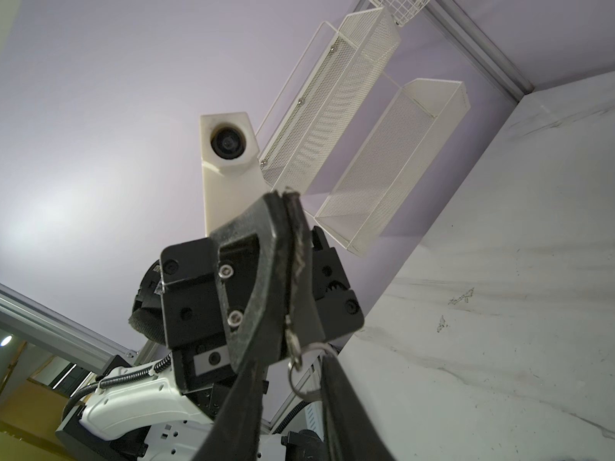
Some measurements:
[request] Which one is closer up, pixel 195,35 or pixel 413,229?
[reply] Pixel 195,35.
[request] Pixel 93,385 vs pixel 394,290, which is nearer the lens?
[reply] Pixel 93,385.
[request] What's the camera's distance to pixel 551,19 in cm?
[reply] 46.5 centimeters.
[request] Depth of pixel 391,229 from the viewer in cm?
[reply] 65.3 centimeters.
